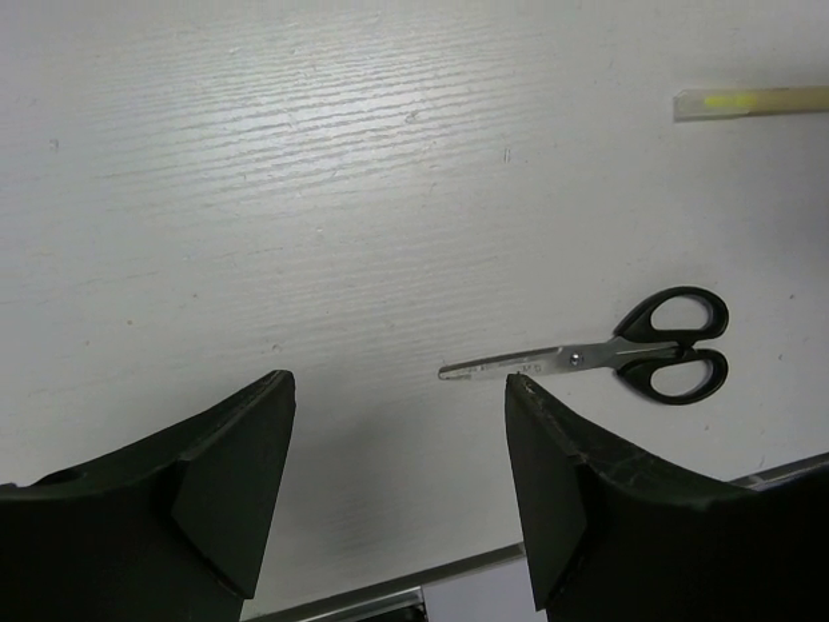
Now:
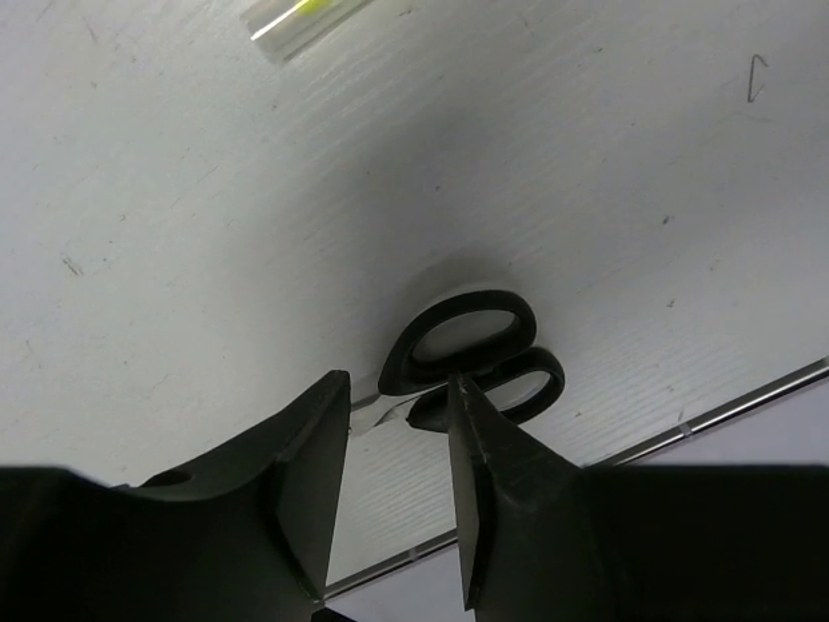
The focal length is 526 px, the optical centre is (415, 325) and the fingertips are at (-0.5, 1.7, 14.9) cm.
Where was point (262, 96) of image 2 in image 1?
[659, 129]
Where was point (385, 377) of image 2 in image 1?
[619, 327]
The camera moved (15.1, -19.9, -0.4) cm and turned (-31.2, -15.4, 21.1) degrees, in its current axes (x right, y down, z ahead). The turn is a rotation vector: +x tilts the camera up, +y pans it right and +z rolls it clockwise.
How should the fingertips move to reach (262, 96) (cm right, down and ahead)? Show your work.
Match in image 1: (659, 129)
Lens distortion: small
With the camera's turn undone = (659, 129) rotated by (31.2, 15.4, -21.1) degrees = (857, -701)
Parallax in y = -701 - 96 = -797 px
Pixels from centre = -701 - 325 = -1026 px
Depth = (focal length * move down - pixels from centre * move ahead) / parallax = (526 * (-19.9) - (-1026) * (-0.4)) / (-797) = (-10467.4 - 410.4) / (-797) = -10877.8 / (-797) = 13.6 cm
Right of the camera = (x - centre x) * depth / focal length = (262 - 415) * 13.6 / 526 = -4.0 cm
Down from the camera = (y - centre y) * depth / focal length = (96 - 325) * 13.6 / 526 = -5.9 cm
From the fingertips = (right, down, depth) - fingertips = (-4.0, -5.9, 13.6) - (-0.5, 1.7, 14.9) = (-3.5, -7.6, -1.3) cm
Is that point where the fingertips would close? no
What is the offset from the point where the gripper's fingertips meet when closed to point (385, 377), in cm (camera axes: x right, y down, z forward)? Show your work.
Match in image 1: (619, 327)
Lens distortion: small
With the camera's turn undone = (619, 327) rotated by (31.2, 15.4, -21.1) degrees = (796, -168)
Parallax in y = -168 - 377 = -545 px
Pixels from centre = -168 - 325 = -493 px
Depth = (focal length * move down - pixels from centre * move ahead) / parallax = (526 * (-19.9) - (-493) * (-0.4)) / (-545) = (-10467.4 - 197.2) / (-545) = -10664.6 / (-545) = 19.6 cm
Right of the camera = (x - centre x) * depth / focal length = (385 - 415) * 19.6 / 526 = -1.1 cm
Down from the camera = (y - centre y) * depth / focal length = (377 - 325) * 19.6 / 526 = 1.9 cm
From the fingertips = (right, down, depth) - fingertips = (-1.1, 1.9, 19.6) - (-0.5, 1.7, 14.9) = (-0.6, 0.2, 4.7) cm
Is that point where the fingertips would close? no
